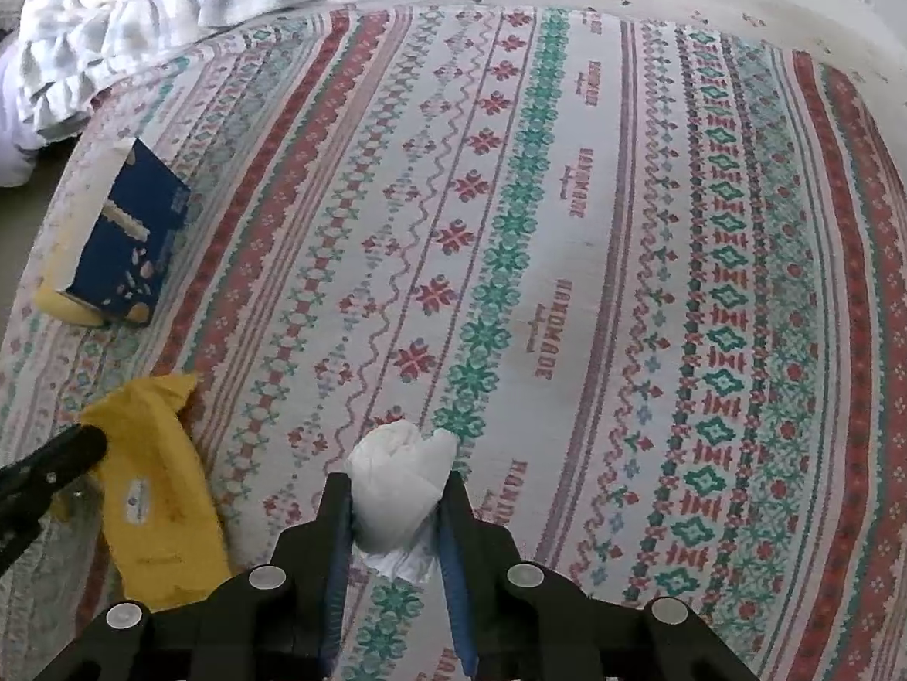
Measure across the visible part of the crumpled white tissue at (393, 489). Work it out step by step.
Actual size ≈ 3.9 cm
Edges: (376, 572), (407, 421)
Size in the image = √((407 - 376)² + (572 - 421)²) = 154 px
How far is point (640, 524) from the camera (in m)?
0.138
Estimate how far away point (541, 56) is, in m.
0.215
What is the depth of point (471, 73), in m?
0.225
